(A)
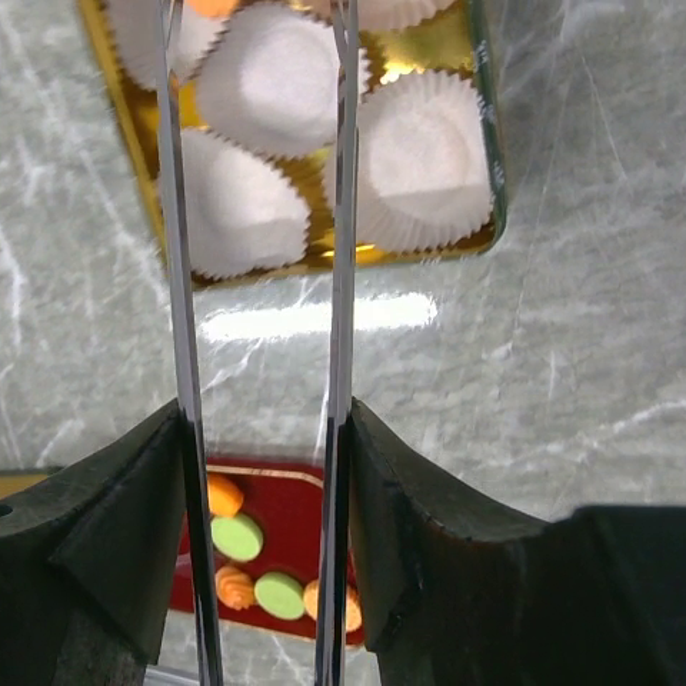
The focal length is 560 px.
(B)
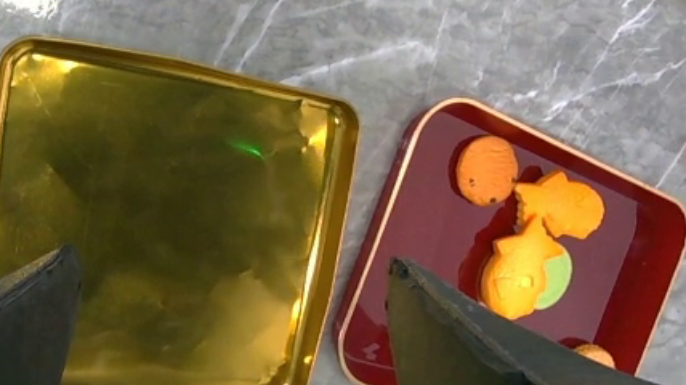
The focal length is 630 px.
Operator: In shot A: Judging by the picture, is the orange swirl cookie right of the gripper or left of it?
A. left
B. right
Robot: A
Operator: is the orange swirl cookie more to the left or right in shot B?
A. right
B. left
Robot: A
